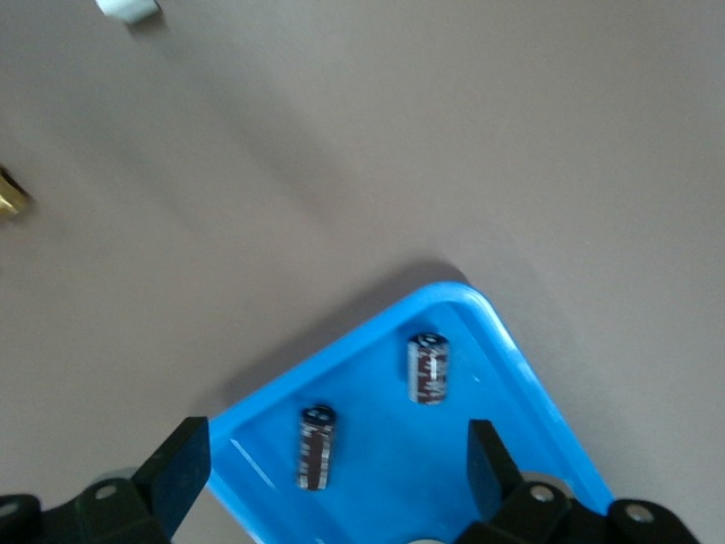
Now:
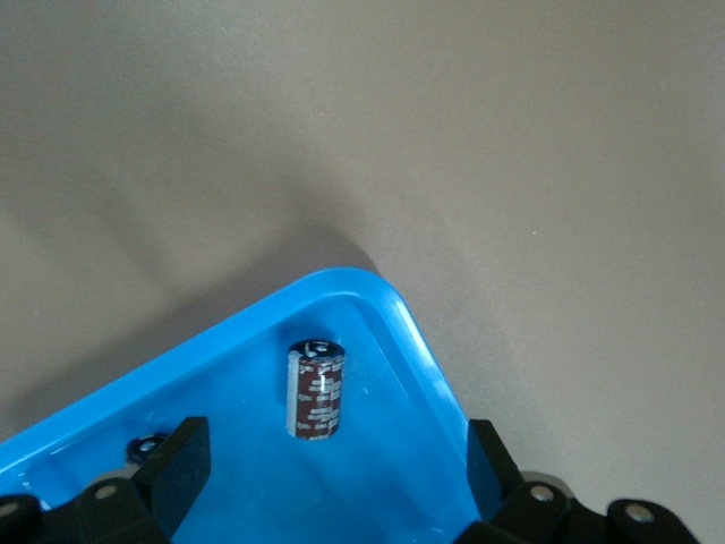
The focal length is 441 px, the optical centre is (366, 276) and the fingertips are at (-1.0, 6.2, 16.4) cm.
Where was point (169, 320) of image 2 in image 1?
[321, 326]
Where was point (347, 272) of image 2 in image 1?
[445, 284]
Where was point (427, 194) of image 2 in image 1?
[500, 220]
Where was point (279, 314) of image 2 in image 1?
[399, 318]
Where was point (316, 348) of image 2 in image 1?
[427, 339]
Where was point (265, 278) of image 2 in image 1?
[386, 292]
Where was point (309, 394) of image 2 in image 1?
[425, 372]
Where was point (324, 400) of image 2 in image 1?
[436, 376]
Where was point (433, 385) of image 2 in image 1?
[516, 364]
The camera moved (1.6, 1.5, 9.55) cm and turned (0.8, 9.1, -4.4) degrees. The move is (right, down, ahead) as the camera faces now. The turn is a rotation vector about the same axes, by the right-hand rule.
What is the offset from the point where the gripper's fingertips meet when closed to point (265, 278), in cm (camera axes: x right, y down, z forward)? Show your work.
Match in image 1: (386, 292)
Lens distortion: small
Corrected for the turn = (386, 292) rotated by (-0.8, -9.1, 4.4) degrees = (314, 297)
Parallax in x = 314 − 265 = 49 px
Pixels from centre = 314 − 366 = -52 px
Depth = (focal length × move right − pixels from centre × move ahead) ÷ parallax = (441 × 1.6 − (-52) × 9.55) ÷ 49 = (705.6 − (-496.6)) ÷ 49 = 1202.2 ÷ 49 = 24.5 cm
Right of the camera = (x − centre x) × depth ÷ focal length = (265 − 366) × 24.5 ÷ 441 = -5.6 cm
Down from the camera = (y − centre y) × depth ÷ focal length = (278 − 276) × 24.5 ÷ 441 = 0.1 cm
From the fingertips = (right, down, depth) − fingertips = (-5.6, 0.1, 24.5) − (-1.0, 6.2, 16.4) = (-4.6, -6.1, 8.1) cm
Would closing now pinch that exact spot? no
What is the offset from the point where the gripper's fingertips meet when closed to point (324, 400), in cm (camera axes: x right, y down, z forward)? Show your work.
Match in image 1: (436, 376)
Lens distortion: small
Corrected for the turn = (436, 376) rotated by (-0.8, -9.1, 4.4) degrees = (358, 384)
Parallax in x = 358 − 324 = 34 px
Pixels from centre = 358 − 366 = -8 px
Depth = (focal length × move right − pixels from centre × move ahead) ÷ parallax = (441 × 1.6 − (-8) × 9.55) ÷ 34 = (705.6 − (-76.4)) ÷ 34 = 782 ÷ 34 = 23.0 cm
Right of the camera = (x − centre x) × depth ÷ focal length = (324 − 366) × 23.0 ÷ 441 = -2.2 cm
Down from the camera = (y − centre y) × depth ÷ focal length = (400 − 276) × 23.0 ÷ 441 = 6.5 cm
From the fingertips = (right, down, depth) − fingertips = (-2.2, 6.5, 23.0) − (-1.0, 6.2, 16.4) = (-1.2, 0.3, 6.6) cm
Would closing now pinch that exact spot? no
